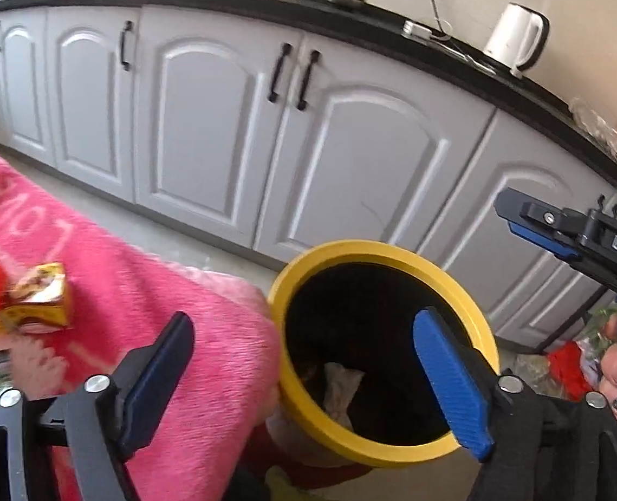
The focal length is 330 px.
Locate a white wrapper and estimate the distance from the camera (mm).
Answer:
(344, 390), 511 mm

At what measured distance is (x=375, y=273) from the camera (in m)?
0.43

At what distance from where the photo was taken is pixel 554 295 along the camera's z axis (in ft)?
2.51

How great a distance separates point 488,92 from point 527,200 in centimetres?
46.7

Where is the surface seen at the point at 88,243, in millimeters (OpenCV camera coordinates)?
(-184, -4, 236)

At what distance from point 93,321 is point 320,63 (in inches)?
22.60

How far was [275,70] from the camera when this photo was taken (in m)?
0.58

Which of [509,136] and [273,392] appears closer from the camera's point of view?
[273,392]

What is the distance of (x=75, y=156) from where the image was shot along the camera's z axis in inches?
34.19

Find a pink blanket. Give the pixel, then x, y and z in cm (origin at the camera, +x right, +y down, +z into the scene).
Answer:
[111,268], at (-15.1, 1.5, 22.4)

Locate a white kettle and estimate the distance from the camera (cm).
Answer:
[514,32], 66.6 cm

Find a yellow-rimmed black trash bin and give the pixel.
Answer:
(300, 268)

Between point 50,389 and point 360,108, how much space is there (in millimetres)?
639

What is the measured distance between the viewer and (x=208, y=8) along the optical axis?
0.51 meters

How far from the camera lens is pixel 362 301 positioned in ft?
1.49

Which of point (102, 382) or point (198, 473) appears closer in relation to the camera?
point (102, 382)

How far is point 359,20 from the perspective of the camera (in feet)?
1.56

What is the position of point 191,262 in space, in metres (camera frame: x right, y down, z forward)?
(-0.351, 0.040, 0.962)

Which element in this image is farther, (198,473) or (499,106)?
(499,106)

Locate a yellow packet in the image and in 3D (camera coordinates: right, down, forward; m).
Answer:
(40, 303), at (-0.169, 0.037, 0.160)

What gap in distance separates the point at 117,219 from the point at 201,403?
3.261 ft

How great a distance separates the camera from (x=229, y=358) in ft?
0.70
